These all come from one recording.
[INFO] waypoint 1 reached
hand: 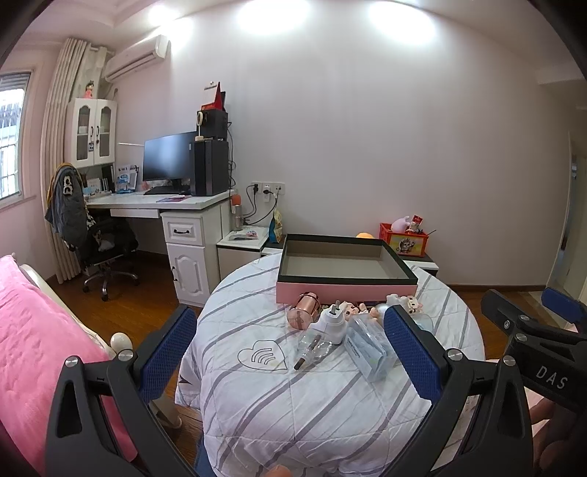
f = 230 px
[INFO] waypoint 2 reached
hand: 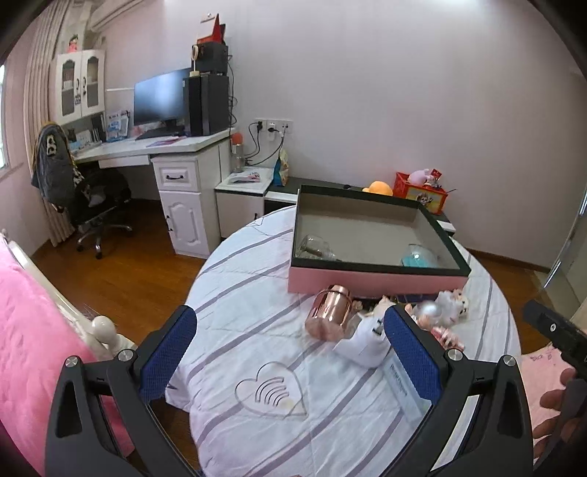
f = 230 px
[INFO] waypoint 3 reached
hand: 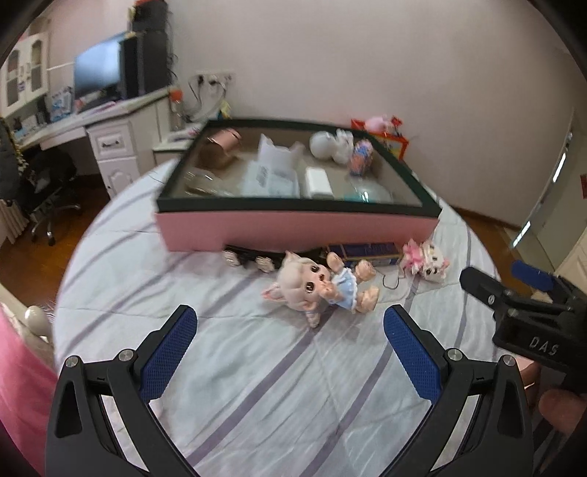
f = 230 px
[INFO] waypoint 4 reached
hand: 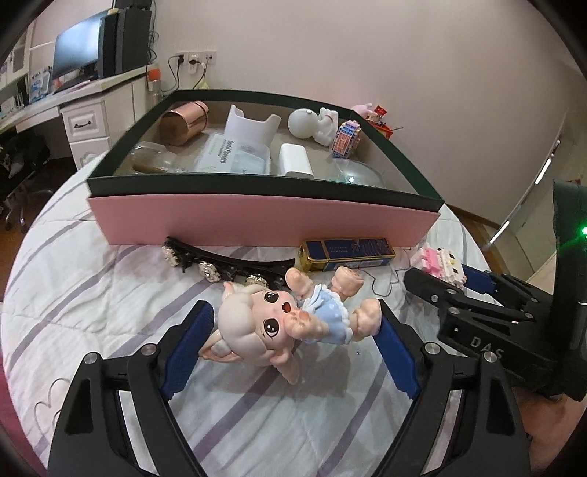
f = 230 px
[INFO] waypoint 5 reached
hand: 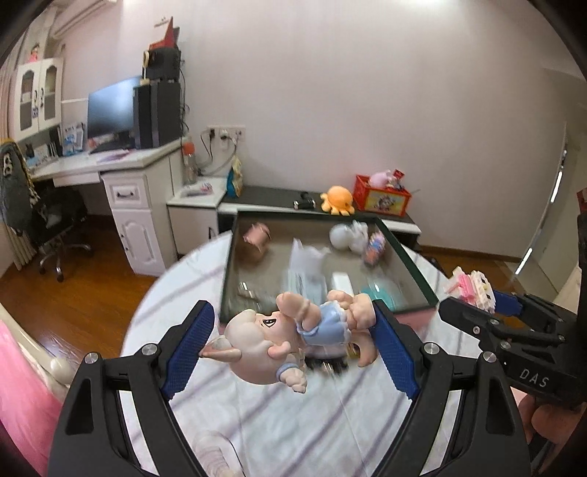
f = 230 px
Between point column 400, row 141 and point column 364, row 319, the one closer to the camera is point column 364, row 319.
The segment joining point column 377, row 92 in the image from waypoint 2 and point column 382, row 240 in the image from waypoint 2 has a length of 1.202 metres.
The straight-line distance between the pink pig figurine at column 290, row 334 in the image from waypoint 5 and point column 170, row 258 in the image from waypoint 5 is 1.331 metres.
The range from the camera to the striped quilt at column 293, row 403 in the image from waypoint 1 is 0.216 metres.
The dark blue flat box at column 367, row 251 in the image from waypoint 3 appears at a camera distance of 0.208 metres.
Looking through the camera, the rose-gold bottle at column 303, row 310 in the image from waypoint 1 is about 0.341 metres away.
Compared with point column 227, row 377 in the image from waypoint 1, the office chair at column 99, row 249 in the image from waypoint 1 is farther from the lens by 1.013 metres.
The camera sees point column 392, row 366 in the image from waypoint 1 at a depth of 0.262 metres.
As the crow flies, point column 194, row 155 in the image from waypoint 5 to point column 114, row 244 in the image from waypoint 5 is 0.970 metres.
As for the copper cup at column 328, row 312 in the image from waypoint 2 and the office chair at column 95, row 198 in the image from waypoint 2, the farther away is the office chair.
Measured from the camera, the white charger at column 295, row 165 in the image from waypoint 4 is 0.170 metres away.
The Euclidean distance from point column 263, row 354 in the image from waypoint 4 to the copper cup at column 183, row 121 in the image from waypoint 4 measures 0.242 metres.
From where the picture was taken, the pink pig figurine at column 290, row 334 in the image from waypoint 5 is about 0.094 metres away.
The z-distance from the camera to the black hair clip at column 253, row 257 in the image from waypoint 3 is 0.193 metres.
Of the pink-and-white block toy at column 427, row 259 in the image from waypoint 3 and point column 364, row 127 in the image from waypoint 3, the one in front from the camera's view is the pink-and-white block toy at column 427, row 259 in the image from waypoint 3.
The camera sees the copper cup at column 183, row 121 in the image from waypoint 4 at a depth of 0.207 metres.
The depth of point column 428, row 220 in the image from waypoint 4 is 0.174 metres.
